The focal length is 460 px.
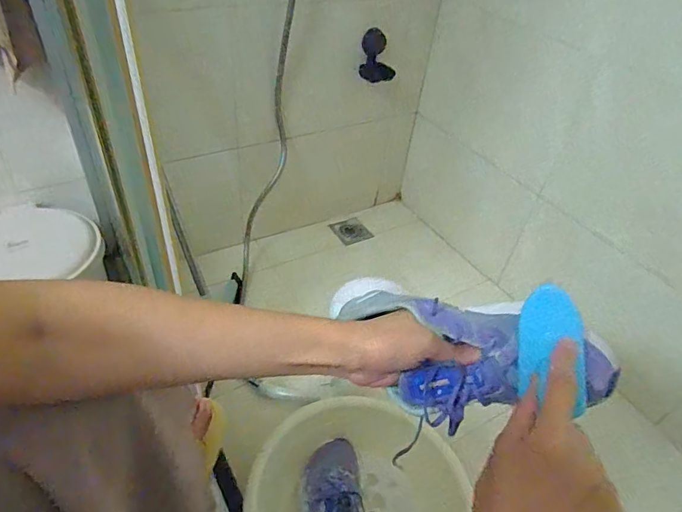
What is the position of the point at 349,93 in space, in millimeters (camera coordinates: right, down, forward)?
(22, -403, 1132)

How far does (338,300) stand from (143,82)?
28.47 inches

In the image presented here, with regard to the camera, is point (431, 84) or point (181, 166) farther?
point (431, 84)

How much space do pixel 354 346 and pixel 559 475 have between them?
0.510 feet

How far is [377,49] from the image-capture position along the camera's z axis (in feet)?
3.569

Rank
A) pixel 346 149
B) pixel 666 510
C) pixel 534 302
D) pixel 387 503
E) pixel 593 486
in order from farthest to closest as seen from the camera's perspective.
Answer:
pixel 346 149
pixel 666 510
pixel 387 503
pixel 534 302
pixel 593 486

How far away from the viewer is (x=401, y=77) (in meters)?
1.178

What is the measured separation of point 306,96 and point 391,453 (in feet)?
2.630

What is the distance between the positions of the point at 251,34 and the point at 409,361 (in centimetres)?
82.0

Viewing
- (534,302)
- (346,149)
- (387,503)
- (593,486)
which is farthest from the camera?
(346,149)

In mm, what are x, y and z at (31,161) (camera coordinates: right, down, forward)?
(-596, -182, 863)

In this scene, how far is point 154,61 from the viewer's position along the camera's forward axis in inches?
35.27

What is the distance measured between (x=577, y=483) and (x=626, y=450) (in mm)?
851

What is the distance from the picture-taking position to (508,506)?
286mm

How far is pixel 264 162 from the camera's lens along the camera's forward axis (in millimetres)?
1150

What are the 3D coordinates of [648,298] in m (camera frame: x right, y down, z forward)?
(0.601, 0.083, 0.907)

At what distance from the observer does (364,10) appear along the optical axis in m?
1.012

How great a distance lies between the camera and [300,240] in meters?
1.351

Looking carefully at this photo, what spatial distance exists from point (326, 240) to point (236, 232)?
273mm

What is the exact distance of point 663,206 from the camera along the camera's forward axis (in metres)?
0.891

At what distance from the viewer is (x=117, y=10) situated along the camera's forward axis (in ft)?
2.468

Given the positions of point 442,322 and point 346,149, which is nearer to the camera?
point 442,322

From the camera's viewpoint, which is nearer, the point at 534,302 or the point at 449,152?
the point at 534,302
